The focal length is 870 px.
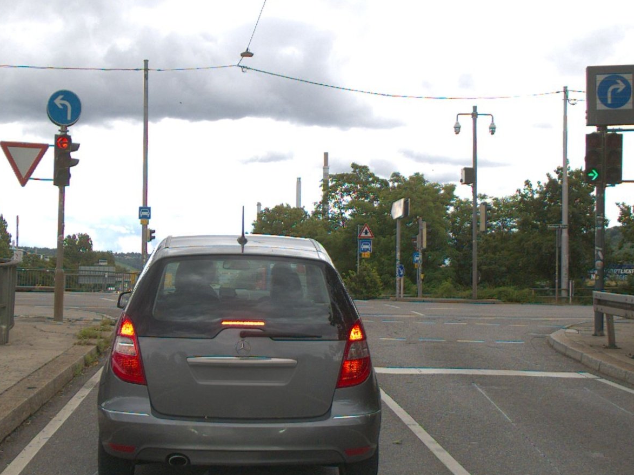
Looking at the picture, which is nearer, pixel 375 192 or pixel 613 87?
pixel 613 87

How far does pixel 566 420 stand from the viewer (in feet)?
26.9

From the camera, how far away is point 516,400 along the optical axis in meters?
9.30

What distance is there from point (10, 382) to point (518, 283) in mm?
47575

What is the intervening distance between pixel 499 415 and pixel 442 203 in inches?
2020

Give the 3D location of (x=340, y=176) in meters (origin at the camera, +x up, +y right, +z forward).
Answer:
(4.99, 1.95, 74.90)

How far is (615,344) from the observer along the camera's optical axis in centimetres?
1370

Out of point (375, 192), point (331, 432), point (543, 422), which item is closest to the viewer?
point (331, 432)

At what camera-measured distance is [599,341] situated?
14.5 metres

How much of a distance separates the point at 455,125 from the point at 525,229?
81.2ft

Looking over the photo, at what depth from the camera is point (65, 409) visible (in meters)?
7.74

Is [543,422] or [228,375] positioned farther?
[543,422]

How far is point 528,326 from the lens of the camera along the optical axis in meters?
19.3

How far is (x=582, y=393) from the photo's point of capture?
973 centimetres

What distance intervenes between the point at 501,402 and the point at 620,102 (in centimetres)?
866

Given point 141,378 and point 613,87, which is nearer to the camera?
point 141,378

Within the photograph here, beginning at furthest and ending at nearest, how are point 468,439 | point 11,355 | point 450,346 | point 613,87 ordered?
point 613,87
point 450,346
point 11,355
point 468,439

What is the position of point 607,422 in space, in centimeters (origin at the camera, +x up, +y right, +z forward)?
(-158, 260, 805)

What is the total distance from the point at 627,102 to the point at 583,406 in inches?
327

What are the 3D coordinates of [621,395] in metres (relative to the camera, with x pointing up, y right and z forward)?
(-1.65, 3.31, 9.79)

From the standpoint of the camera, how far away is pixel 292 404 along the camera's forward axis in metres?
5.04

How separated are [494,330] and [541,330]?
1070 millimetres

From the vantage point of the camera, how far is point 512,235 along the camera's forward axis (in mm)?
54659
